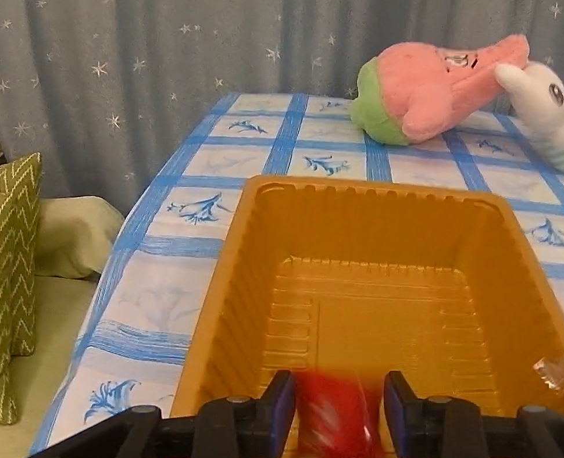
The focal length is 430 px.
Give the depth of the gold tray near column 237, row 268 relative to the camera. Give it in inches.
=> 10.4 in
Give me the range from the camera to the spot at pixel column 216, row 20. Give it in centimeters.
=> 69.8 cm
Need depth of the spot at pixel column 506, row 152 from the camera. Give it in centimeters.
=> 54.2 cm
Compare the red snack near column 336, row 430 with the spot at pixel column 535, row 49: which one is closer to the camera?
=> the red snack near column 336, row 430
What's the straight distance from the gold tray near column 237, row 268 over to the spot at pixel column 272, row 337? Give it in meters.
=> 0.062 m
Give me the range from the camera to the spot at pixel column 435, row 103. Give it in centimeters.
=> 45.9 cm
